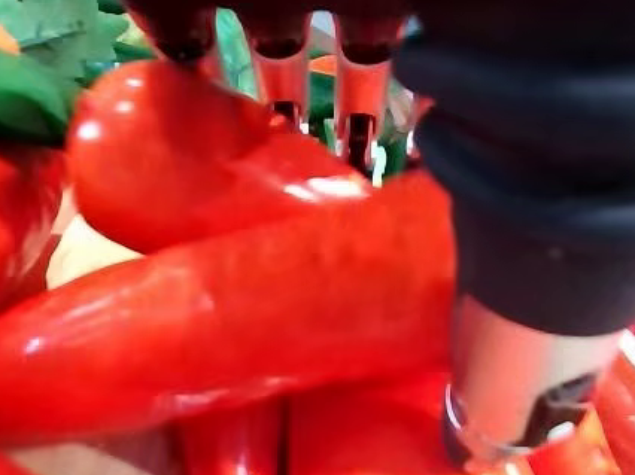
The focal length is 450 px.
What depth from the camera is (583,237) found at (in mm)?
55

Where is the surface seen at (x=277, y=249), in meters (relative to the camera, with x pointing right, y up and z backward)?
(-0.009, -0.003, -0.100)

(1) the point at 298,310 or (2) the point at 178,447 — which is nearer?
(1) the point at 298,310

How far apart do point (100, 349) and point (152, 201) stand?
0.04 m

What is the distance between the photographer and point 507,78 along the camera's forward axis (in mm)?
52

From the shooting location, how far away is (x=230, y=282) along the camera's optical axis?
99mm

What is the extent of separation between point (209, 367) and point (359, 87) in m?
0.10

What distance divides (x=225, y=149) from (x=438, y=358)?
0.07m

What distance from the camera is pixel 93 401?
3.99 inches

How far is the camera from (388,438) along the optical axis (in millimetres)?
107

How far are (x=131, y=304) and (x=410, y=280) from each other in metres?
0.06

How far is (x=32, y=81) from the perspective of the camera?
12.5cm

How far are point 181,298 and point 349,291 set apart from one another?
0.04m

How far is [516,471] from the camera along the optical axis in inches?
4.40

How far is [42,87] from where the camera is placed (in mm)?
125

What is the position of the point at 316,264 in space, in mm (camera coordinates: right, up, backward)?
(0, -6, -96)

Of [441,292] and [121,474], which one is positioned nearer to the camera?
[441,292]

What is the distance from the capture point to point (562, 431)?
0.254 ft

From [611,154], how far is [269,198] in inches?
3.15

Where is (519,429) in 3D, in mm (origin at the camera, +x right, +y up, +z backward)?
(36, -35, -78)
